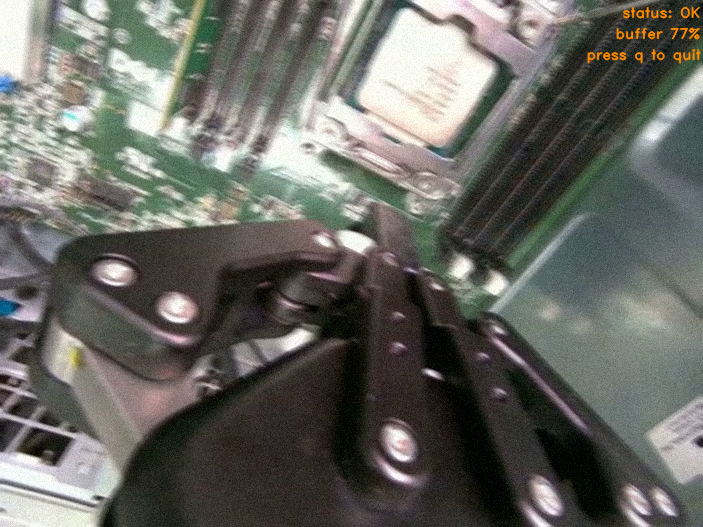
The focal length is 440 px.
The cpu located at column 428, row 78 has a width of 4.4 cm.
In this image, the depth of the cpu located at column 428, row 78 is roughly 16.6 cm.
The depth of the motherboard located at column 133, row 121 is 18.5 cm.
